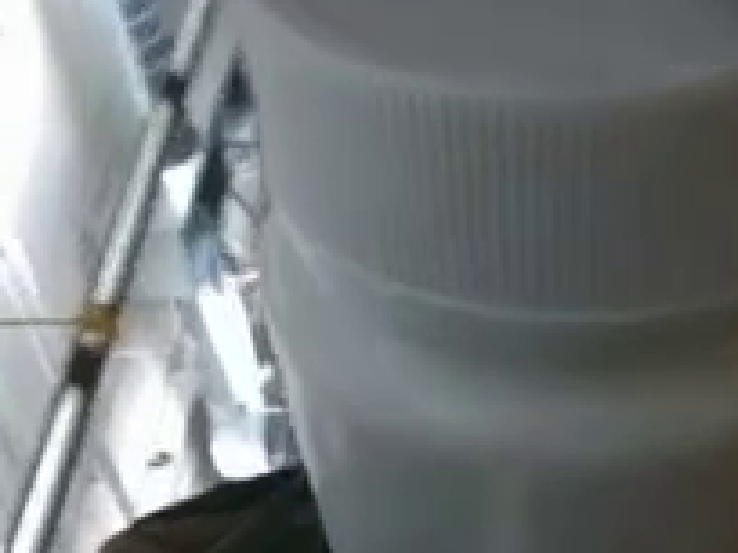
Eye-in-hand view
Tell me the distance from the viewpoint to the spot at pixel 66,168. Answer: approximately 4725 mm
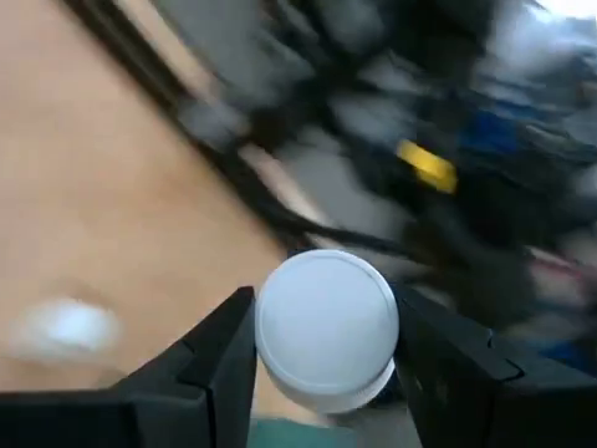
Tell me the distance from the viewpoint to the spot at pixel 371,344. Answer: approximately 94 mm
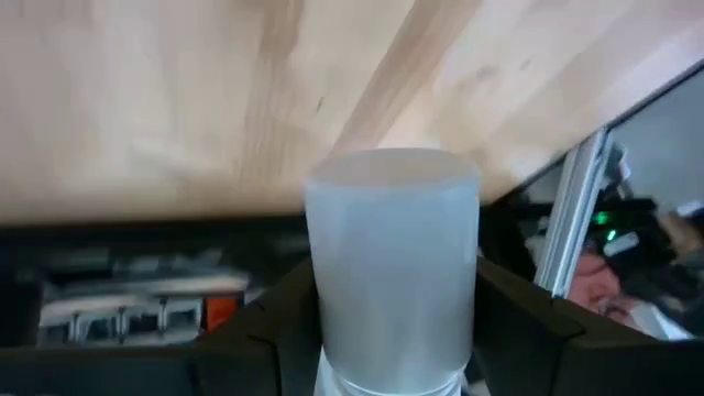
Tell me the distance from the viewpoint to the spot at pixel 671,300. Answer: approximately 390 mm
